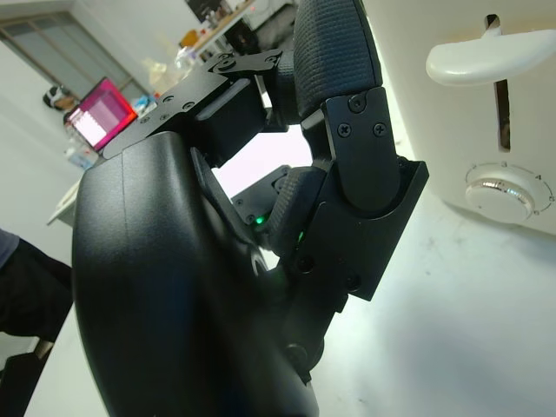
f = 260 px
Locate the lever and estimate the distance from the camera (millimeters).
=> (486, 62), 82 mm
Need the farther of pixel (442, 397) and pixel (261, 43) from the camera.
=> Pixel (261, 43) is further.
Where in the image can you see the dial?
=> (508, 195)
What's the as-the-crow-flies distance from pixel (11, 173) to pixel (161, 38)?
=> roughly 2460 mm
